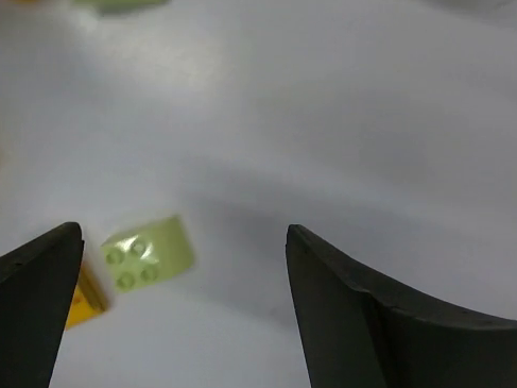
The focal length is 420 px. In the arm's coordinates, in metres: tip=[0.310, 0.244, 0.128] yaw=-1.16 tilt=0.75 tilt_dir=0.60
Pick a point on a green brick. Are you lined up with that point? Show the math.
Green brick: pixel (148, 252)
Going straight down, the gripper lands at: (221, 186)
Offset right in the picture ≈ -0.042 m
Offset up in the picture ≈ -0.038 m
Picture right, in the arm's axes = (cos(yaw), sin(yaw)) = (cos(-1.16), sin(-1.16)) = (0.399, -0.917)
Picture up, in the arm's axes = (-sin(yaw), cos(yaw)) = (0.917, 0.399)
Move = offset right × picture right + offset up × picture up = -0.042 × (0.399, -0.917) + (-0.038) × (0.917, 0.399) = (-0.052, 0.023) m
Target = tip + move = (0.310, 0.244) + (-0.052, 0.023) = (0.258, 0.267) m
Length of the move = √((-0.052)² + 0.023²) = 0.057 m
Lined up (within 0.02 m)? 0.057 ≥ 0.02, so no
